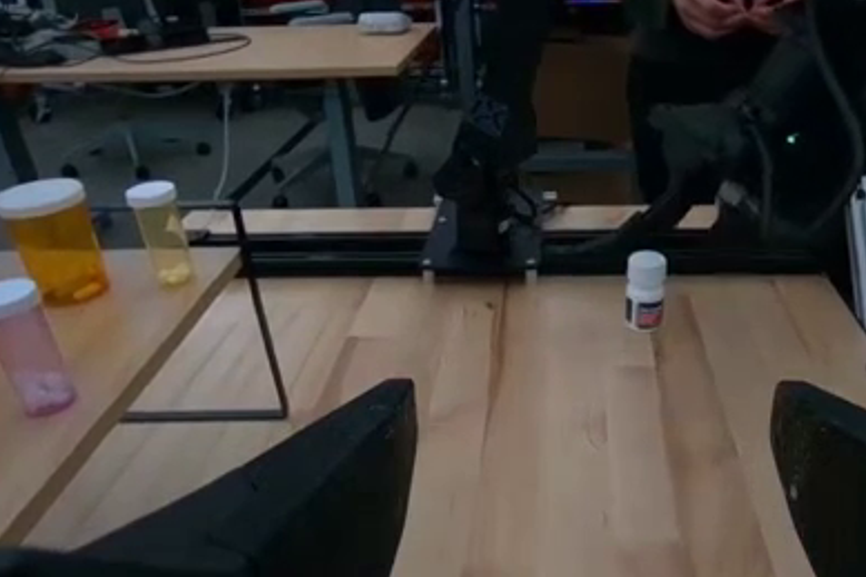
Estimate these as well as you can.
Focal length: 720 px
Q: Given the gripper's current pointing direction, how far ahead of the fingertips is the small yellow vial located at (43, 212)? A rough figure will do. Don't use digits.
A: three hundred two millimetres
Q: How far to the side of the end effector does the pink vial located at (5, 301) lie? A rough figure will do. Don't use digits.
A: two hundred forty-eight millimetres to the left
Q: is the small yellow vial located at (43, 212) on the gripper's right side
Return a boolean.
A: false
Q: Forward gap along the approach axis between gripper tips and the pink vial located at (5, 301)? A rough figure will do. Don't use digits.
A: one hundred ninety-eight millimetres
